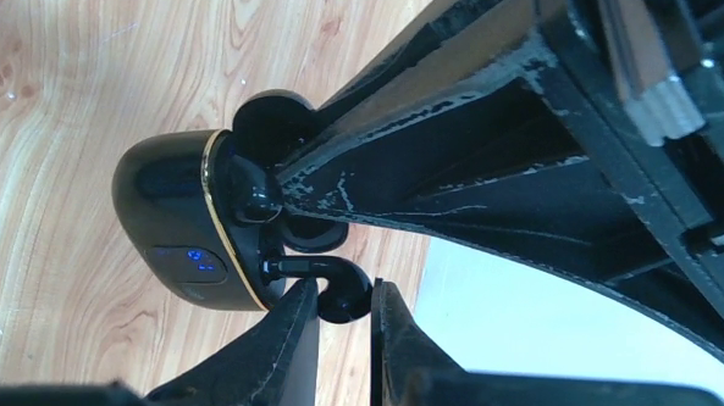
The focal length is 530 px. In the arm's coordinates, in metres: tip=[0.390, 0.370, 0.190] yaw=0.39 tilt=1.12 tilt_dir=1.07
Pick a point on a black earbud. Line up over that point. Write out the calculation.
Black earbud: at (346, 295)
Spot straight below the gripper: (31, 221)
Offset right in the image ≈ -0.007 m (as if seen from straight overhead; perspective puts the point's pixel right of the landing spot)
Offset up in the image ≈ 0.004 m
Image right, in the arm's axes = (cos(yaw), sin(yaw)) = (cos(0.39), sin(0.39)) = (0.925, 0.380)
Image up, in the arm's axes = (-sin(yaw), cos(yaw)) = (-0.380, 0.925)
Move = offset right × image right + offset up × image up = -0.007 × (0.925, 0.380) + 0.004 × (-0.380, 0.925) = (-0.008, 0.001) m
Goal = tip + move = (0.390, 0.370) + (-0.008, 0.001) = (0.382, 0.371) m
Length of the move = √((-0.008)² + 0.001²) = 0.008 m
Lined up before moving (within 0.02 m)? 0.008 < 0.02, so yes
